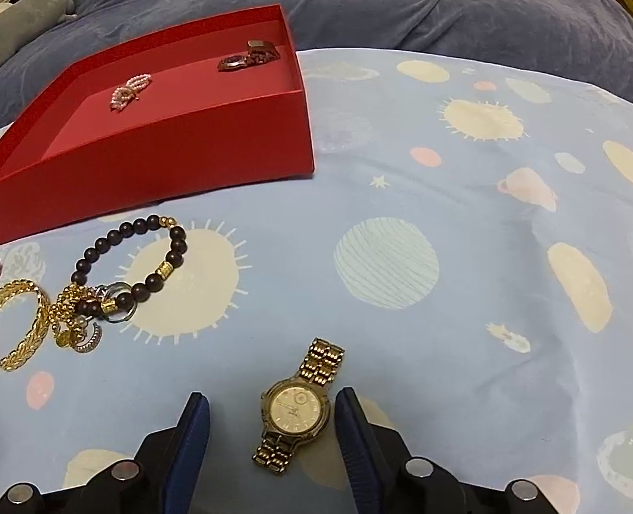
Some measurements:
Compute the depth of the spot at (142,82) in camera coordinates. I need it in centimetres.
31.1 centimetres

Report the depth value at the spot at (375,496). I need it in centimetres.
6.5 centimetres

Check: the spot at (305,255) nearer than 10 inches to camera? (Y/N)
Y

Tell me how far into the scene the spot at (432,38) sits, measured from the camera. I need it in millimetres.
642 millimetres

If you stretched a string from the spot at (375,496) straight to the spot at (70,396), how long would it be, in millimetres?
134 millimetres

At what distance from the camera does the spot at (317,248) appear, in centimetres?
16.7 centimetres

